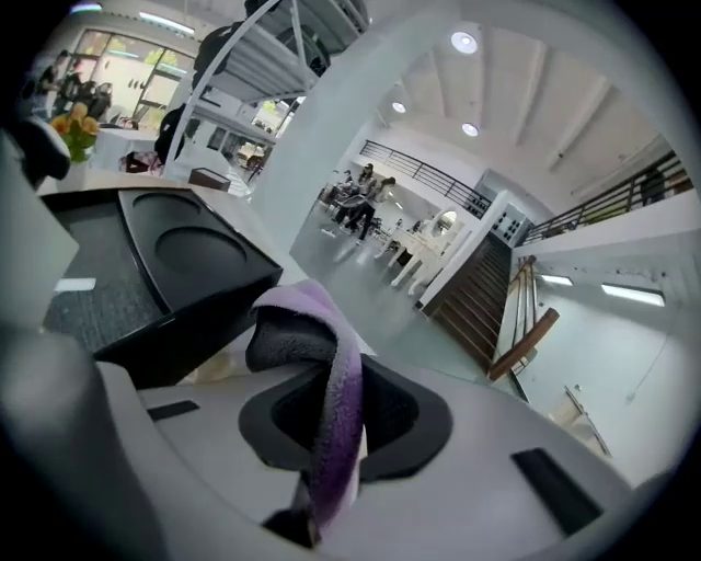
<question>Any cloth in view? Return a boolean.</question>
<answer>true</answer>
<question>Report the point-to-point distance between pixel (276, 194) and pixel (256, 160). In centimetres, please. Digits only.</question>
<answer>420</answer>
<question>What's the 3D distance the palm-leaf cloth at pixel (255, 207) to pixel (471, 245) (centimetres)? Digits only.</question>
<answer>palm-leaf cloth not found</answer>
